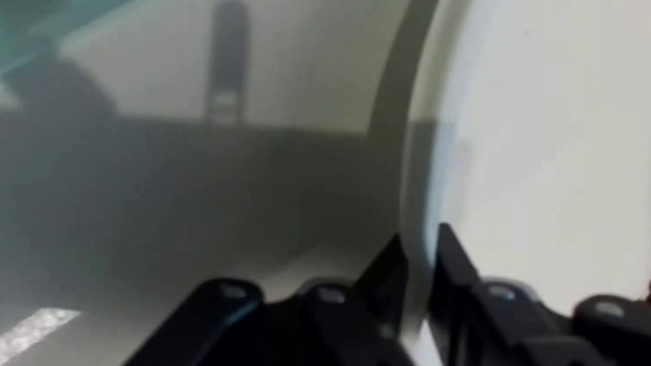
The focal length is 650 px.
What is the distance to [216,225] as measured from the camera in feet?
0.49

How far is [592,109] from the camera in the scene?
0.20 m

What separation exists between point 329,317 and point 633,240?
0.16m

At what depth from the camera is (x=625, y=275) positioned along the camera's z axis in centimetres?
23.6

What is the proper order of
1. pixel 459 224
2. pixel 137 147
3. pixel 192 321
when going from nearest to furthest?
1. pixel 192 321
2. pixel 137 147
3. pixel 459 224

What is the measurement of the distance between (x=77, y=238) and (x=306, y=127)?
0.06 meters

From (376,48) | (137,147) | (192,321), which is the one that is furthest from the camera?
(376,48)

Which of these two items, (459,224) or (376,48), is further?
(459,224)

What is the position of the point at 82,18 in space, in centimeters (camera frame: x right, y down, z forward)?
(-4.8, -3.3, 12.8)

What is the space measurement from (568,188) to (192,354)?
14.2cm

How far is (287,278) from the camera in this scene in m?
0.17

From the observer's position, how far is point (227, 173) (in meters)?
0.15

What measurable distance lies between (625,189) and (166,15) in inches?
6.43

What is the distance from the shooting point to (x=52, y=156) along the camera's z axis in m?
0.13

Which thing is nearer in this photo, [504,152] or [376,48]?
[376,48]

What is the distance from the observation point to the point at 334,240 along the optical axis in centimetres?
17.0

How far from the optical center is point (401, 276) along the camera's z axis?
0.474ft

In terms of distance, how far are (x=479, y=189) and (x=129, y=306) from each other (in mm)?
100

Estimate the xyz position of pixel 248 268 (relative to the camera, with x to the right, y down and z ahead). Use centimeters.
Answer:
(-1.9, 2.1, 15.8)

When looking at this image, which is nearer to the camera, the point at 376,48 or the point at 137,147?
the point at 137,147

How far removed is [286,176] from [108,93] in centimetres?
4.7

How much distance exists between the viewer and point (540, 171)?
0.20 m

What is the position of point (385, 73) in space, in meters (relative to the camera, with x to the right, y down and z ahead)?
(0.015, -0.027, 0.165)
